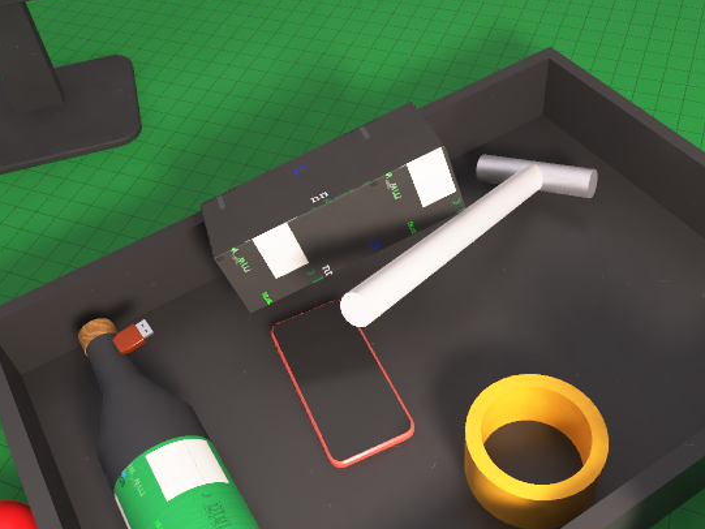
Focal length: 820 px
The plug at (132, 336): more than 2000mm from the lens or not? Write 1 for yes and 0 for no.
0
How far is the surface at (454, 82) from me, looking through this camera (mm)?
approximately 918mm
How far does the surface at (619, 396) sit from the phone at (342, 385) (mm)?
approximately 217mm
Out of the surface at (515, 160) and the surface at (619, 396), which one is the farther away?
the surface at (515, 160)
